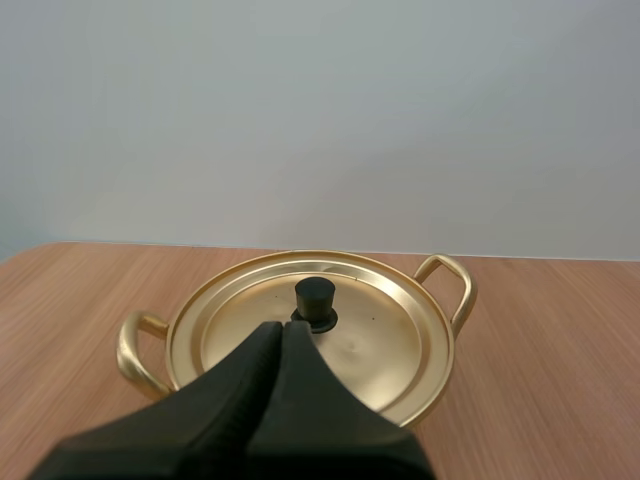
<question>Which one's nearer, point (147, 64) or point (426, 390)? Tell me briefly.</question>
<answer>I'd say point (426, 390).</answer>
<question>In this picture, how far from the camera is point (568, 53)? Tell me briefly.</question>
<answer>34.1 cm or so.</answer>
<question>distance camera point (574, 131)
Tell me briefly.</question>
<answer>It's 37.4 cm away.</answer>
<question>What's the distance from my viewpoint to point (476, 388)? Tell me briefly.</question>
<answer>It's 28.3 cm away.</answer>
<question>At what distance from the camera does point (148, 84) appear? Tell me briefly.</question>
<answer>The camera is 36.0 cm from point (148, 84).</answer>
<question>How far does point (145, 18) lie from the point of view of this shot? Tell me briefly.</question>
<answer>That's 33.4 cm.</answer>
